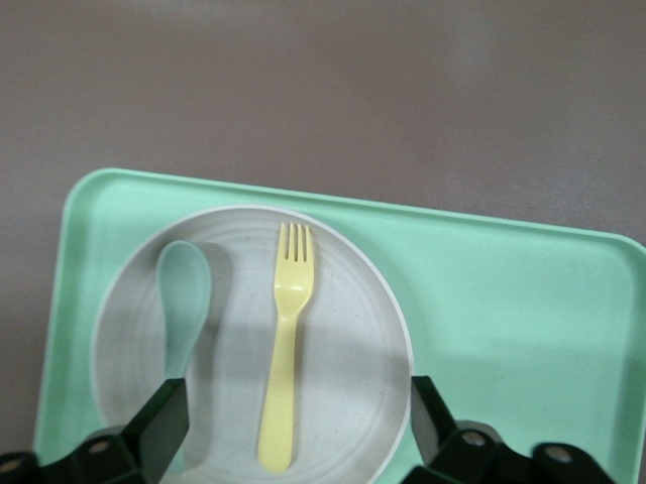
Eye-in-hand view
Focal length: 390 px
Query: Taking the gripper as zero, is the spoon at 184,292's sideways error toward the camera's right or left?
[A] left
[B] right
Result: A
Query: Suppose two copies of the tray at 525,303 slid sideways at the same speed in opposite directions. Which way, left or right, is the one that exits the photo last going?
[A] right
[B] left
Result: B
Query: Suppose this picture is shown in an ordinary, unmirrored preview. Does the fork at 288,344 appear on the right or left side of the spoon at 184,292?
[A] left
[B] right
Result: B
